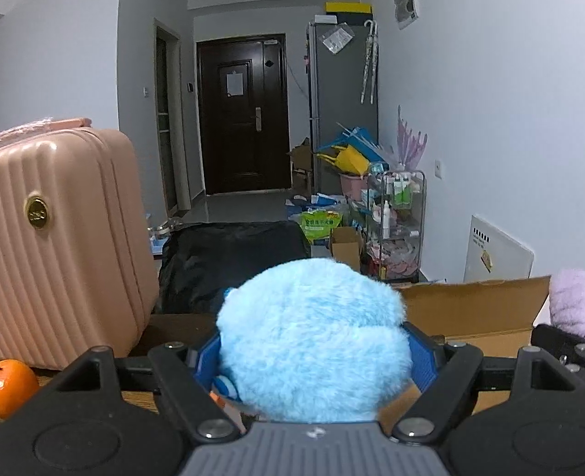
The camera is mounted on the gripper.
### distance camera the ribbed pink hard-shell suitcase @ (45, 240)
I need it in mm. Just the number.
230

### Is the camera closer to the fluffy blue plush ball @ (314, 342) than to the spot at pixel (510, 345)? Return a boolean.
True

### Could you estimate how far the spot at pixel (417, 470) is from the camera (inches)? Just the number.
1.8

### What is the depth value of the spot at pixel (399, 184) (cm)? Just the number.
168.5

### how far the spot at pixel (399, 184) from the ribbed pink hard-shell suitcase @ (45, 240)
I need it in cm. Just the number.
166.0

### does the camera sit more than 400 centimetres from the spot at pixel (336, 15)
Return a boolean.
False

